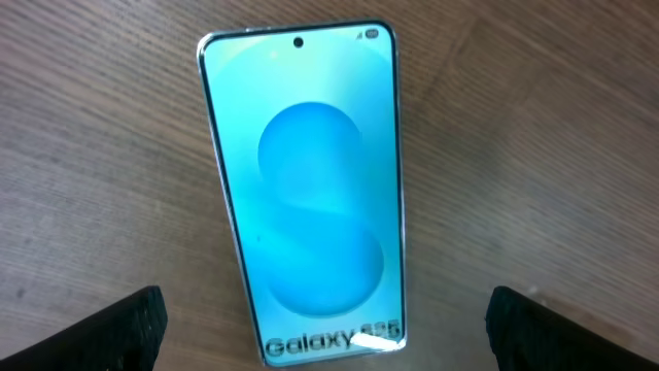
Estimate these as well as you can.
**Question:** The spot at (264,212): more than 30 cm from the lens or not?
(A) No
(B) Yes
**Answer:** A

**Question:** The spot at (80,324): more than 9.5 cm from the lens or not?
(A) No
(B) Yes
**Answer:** A

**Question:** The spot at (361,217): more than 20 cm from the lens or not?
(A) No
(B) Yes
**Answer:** A

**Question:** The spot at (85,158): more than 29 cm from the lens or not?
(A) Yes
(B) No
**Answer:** B

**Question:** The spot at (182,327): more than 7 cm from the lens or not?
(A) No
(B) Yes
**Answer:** B

